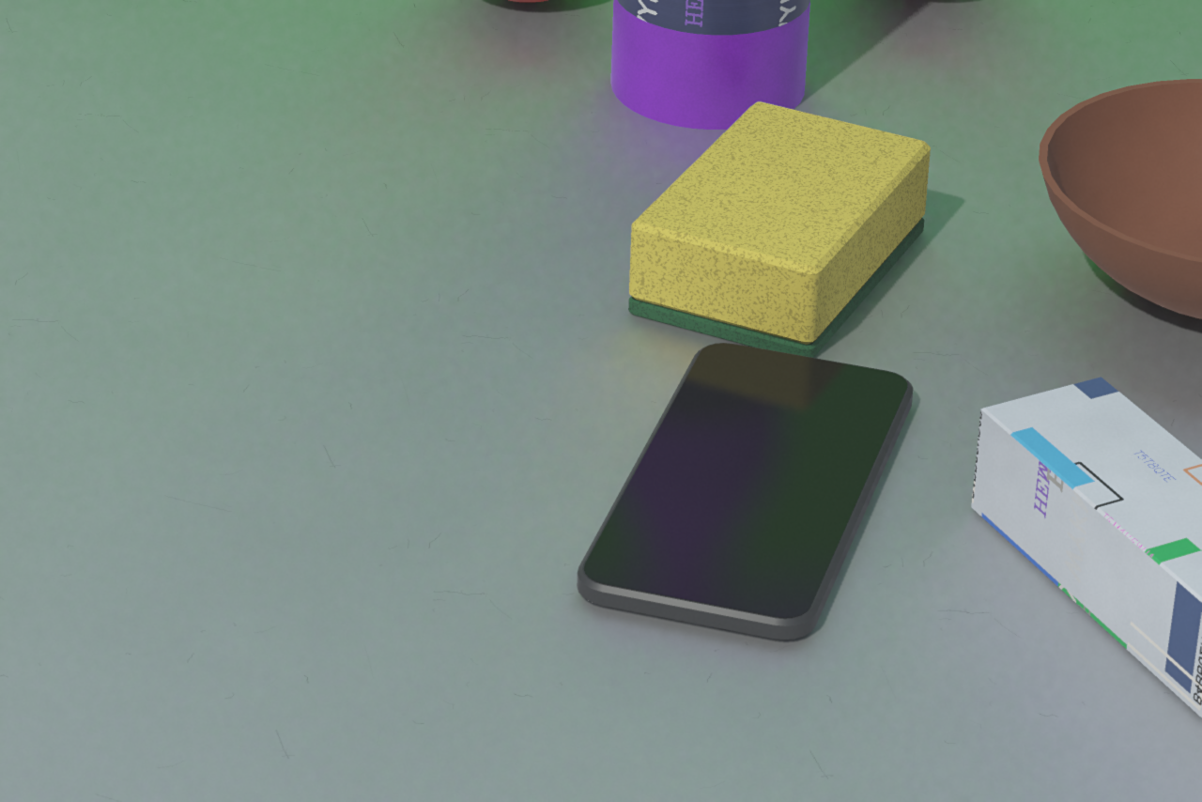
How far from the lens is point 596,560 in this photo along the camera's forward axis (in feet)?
3.692

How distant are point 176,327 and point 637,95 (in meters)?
0.234

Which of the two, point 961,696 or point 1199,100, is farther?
point 1199,100

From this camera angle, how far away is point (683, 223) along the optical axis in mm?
1252

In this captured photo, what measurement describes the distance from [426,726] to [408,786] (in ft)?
0.095

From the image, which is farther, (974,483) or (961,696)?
(974,483)

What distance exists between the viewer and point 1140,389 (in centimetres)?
123.8

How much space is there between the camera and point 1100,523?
110.3cm

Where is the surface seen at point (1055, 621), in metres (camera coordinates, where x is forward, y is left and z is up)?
(1.119, -0.140, -0.068)

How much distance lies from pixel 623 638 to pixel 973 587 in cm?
11.4

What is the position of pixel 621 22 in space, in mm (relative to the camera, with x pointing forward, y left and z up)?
(1395, -8, 145)

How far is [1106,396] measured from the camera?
3.800 ft

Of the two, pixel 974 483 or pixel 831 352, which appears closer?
pixel 974 483

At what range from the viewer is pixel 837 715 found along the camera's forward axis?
107.4 cm

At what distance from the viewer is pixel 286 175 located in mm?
1352

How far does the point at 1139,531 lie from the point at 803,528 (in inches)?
4.36

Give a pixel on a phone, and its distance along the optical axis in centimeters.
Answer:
[747, 492], 116.0 centimeters

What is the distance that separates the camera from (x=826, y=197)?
4.170 feet
